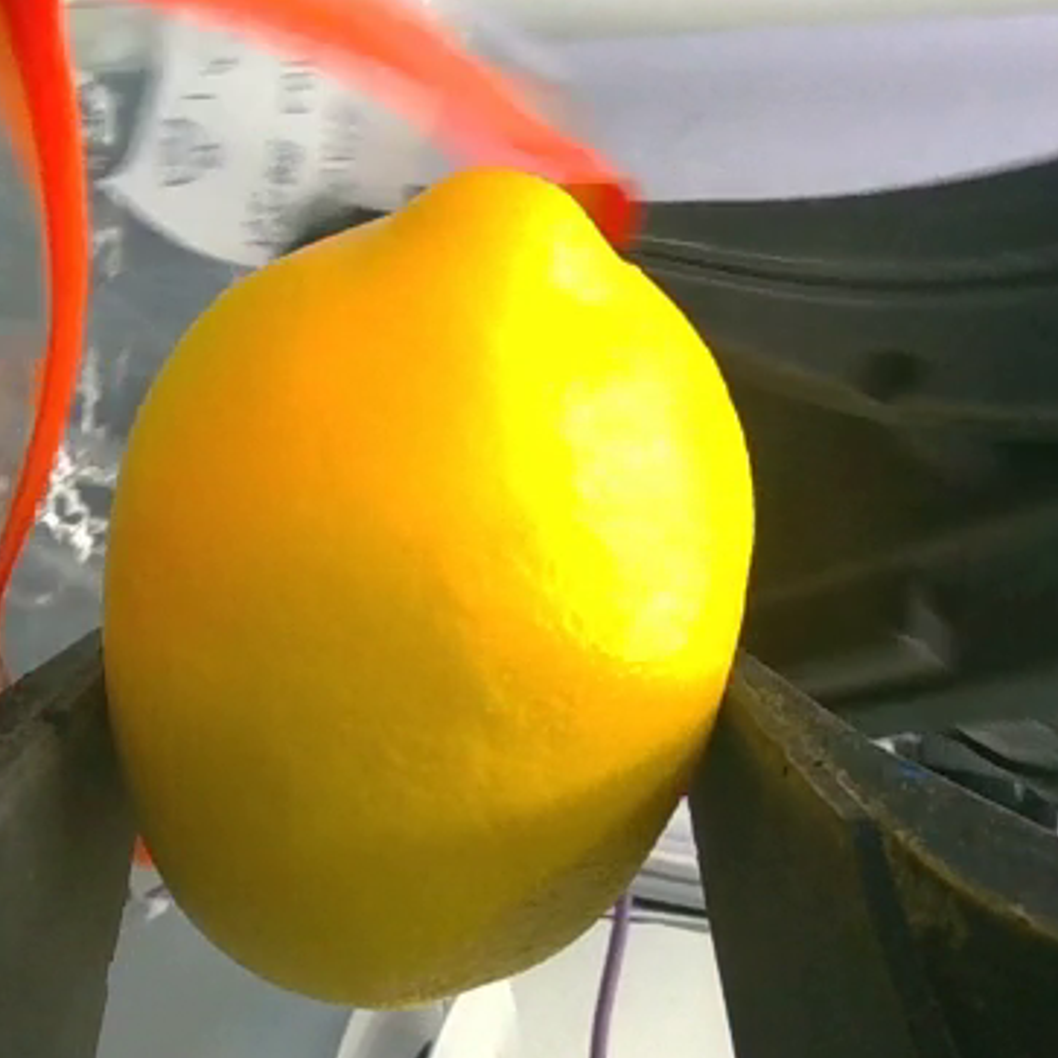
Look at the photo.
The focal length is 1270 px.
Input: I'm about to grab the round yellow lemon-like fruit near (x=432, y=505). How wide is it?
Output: 6.4 cm.
